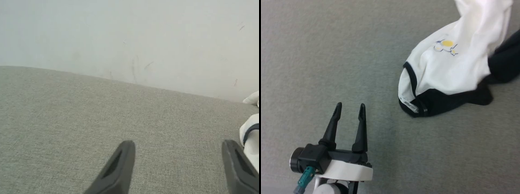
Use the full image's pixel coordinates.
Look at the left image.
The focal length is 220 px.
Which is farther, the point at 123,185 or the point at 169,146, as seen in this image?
the point at 169,146

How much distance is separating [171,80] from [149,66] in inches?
2.62

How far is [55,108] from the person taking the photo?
340 mm

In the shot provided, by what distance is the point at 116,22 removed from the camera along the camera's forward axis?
0.548 m

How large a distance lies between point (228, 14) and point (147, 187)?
427 mm

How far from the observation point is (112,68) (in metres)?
0.604

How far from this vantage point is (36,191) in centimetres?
21.3

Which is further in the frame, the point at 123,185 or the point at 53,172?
the point at 53,172

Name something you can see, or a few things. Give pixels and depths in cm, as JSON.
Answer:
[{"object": "pale wall", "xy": [124, 10], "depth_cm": 53.2}]

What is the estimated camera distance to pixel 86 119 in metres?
0.314

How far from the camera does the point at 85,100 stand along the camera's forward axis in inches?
14.36

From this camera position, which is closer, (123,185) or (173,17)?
(123,185)

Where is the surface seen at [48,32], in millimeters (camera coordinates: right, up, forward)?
(-185, 151, 600)

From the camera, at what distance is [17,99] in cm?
36.3

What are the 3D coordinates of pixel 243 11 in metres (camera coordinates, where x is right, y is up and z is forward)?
(0.245, 0.192, 0.460)

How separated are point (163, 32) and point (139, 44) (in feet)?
0.213

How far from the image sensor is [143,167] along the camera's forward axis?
9.19 inches

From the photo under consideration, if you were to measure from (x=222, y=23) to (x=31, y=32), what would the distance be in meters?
0.452
